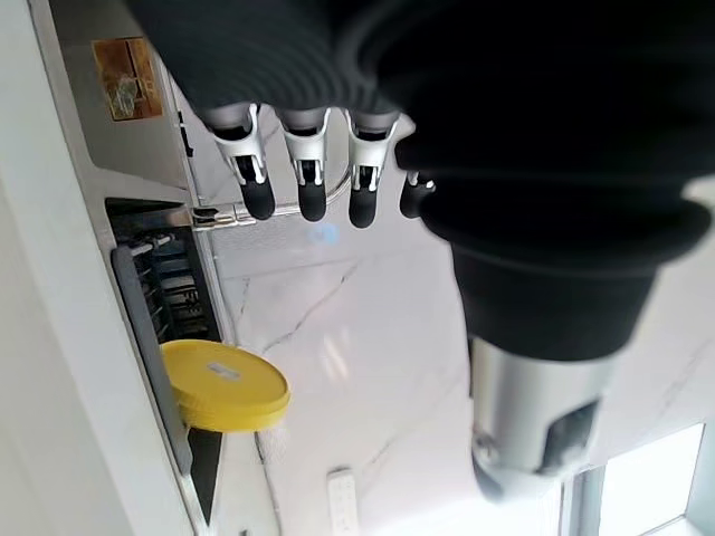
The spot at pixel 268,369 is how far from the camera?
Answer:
19.5 inches
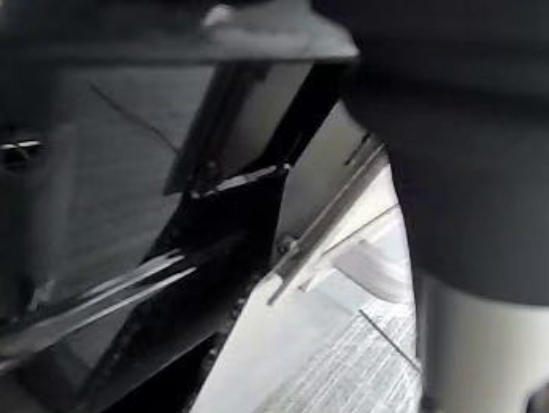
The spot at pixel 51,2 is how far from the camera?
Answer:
4.6 inches
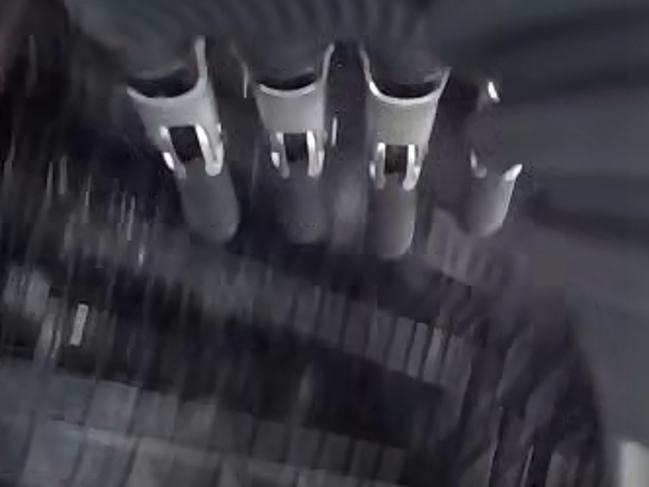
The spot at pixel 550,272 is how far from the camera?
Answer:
2.7 inches
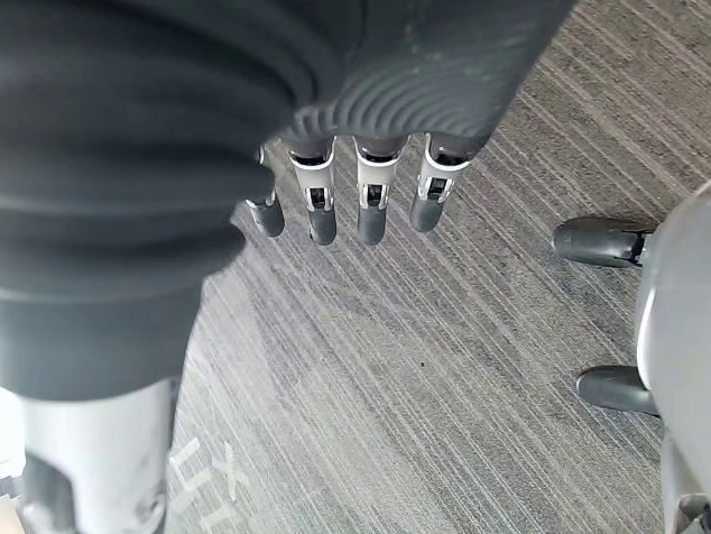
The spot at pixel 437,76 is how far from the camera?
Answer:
3.2 inches
